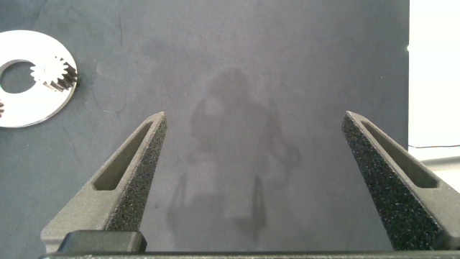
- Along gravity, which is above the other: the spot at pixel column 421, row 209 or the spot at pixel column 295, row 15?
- The spot at pixel column 421, row 209.
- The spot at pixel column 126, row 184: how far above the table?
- 24.4 cm.
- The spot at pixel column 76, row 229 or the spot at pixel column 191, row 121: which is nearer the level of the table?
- The spot at pixel column 191, row 121.
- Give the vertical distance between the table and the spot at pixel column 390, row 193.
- 25.0 cm.
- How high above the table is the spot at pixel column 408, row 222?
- 25.7 cm.
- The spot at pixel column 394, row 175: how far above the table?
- 25.4 cm.
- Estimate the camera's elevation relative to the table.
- 33.0 cm.
